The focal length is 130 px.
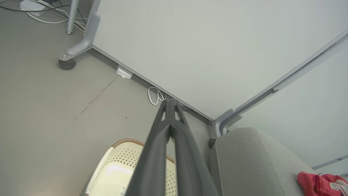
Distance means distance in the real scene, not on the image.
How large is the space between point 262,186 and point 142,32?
2.618ft

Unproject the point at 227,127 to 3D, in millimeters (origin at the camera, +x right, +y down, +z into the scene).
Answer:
(393, 248, 980)

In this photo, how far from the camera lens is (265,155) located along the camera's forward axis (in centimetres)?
50.5

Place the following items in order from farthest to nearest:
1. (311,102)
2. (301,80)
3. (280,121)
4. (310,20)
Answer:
(280,121), (311,102), (301,80), (310,20)

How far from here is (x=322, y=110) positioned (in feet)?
2.640

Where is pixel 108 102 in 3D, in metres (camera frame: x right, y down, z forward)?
(-0.316, 0.037, 0.628)

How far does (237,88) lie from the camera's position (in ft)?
2.599

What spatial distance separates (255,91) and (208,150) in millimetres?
461

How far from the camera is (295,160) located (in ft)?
1.873

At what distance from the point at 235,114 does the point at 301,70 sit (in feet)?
1.455

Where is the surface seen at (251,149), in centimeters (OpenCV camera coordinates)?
(32.4, 23.3, 54.8)

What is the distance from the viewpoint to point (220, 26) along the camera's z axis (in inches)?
23.71

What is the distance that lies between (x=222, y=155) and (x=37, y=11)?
127.4 centimetres

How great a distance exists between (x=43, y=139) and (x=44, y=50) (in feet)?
1.492

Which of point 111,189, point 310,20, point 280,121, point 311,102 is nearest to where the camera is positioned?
point 111,189

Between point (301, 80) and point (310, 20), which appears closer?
point (310, 20)

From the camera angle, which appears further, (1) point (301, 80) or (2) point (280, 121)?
(2) point (280, 121)

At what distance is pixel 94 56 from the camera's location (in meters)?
0.769

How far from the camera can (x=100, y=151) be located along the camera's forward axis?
0.476m

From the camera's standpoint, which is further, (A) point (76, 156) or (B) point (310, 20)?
(B) point (310, 20)

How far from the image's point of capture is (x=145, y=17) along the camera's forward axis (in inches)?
23.97

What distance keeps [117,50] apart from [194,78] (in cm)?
45.2

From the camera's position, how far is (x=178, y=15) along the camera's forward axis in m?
0.591
